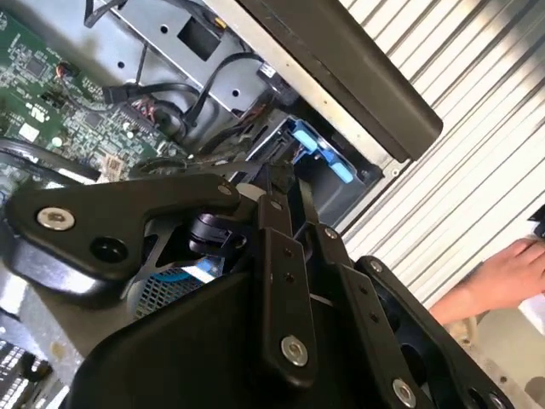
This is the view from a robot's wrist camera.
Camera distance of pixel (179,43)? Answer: Approximately 22.4 cm.
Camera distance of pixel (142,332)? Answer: Approximately 6.0 cm.
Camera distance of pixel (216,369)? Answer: Approximately 6.1 cm.
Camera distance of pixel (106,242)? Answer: Approximately 7.0 cm.
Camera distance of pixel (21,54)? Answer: Approximately 28.0 cm.
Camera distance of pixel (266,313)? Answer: Approximately 6.9 cm.
